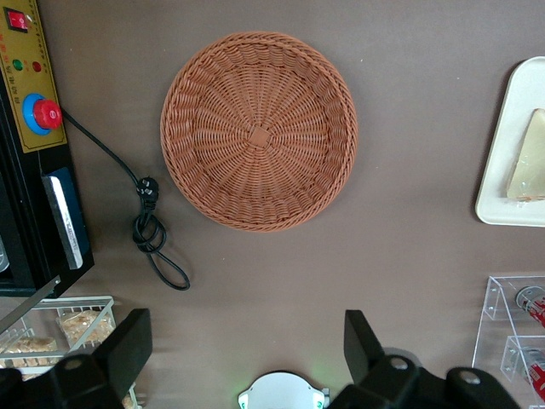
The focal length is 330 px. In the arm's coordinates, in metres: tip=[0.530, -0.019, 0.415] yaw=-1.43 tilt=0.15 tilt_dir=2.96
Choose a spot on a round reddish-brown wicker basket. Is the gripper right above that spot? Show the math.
Round reddish-brown wicker basket: at (260, 125)
Where the gripper would land: (277, 166)
Error right in the picture ≈ -0.026 m
Error up in the picture ≈ 0.065 m
Picture right, in the arm's axes = (cos(yaw), sin(yaw)) = (cos(-1.43), sin(-1.43)) = (0.140, -0.990)
Picture up, in the arm's axes = (-sin(yaw), cos(yaw)) = (0.990, 0.140)
Move = error right * picture right + error up * picture up = -0.026 * (0.140, -0.990) + 0.065 * (0.990, 0.140) = (0.061, 0.035) m
New position = tip + move = (0.530, -0.019) + (0.061, 0.035) = (0.591, 0.016) m
Distance to move = sqrt(0.061^2 + 0.035^2) = 0.070 m
Lined up (within 0.02 m)? 0.070 >= 0.02, so no
